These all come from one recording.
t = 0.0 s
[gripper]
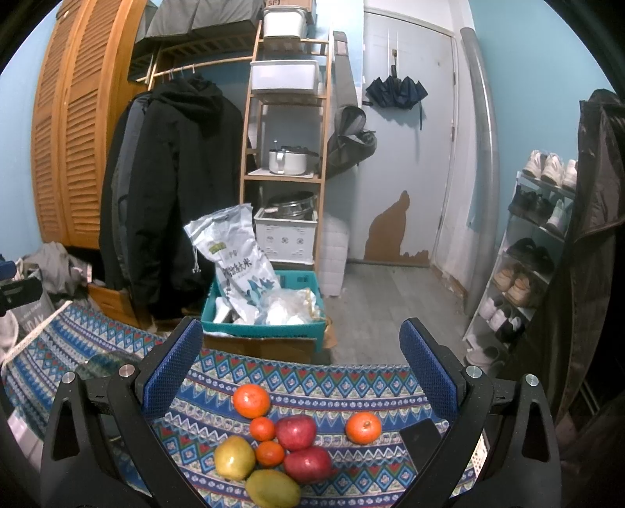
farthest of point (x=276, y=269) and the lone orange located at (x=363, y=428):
Point (x=276, y=269)
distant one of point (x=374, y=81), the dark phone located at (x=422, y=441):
Point (x=374, y=81)
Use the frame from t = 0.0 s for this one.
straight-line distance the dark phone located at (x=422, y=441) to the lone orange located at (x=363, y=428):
5.1 inches
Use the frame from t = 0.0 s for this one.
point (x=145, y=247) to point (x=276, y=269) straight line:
18.7 inches
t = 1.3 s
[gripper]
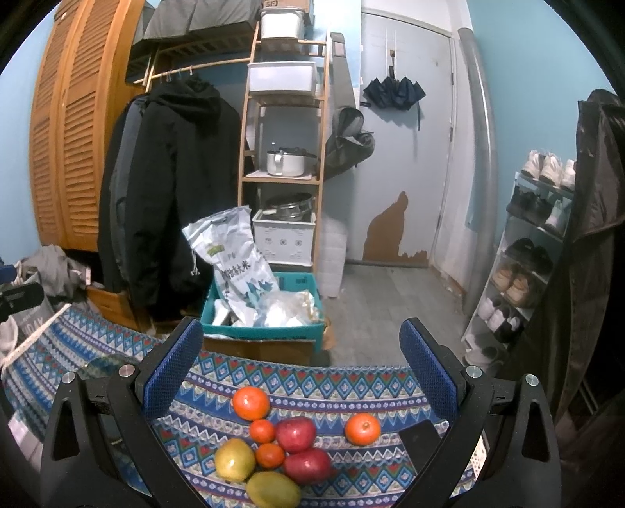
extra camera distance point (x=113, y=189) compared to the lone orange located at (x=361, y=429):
10.8 inches
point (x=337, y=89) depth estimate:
29.1 inches
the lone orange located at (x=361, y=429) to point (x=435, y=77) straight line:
77.9 inches
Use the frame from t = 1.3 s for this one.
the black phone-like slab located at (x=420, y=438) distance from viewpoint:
11.9 inches
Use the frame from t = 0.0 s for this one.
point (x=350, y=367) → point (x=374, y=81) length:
60.9 inches
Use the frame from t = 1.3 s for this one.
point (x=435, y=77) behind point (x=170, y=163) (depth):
22.3 inches
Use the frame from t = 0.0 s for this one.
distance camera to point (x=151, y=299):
27.1 inches
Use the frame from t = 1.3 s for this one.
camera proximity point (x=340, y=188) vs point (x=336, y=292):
Point (x=340, y=188)
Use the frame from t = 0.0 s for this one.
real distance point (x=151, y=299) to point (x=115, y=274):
7.5 inches
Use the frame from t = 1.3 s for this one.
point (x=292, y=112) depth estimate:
38.1 inches
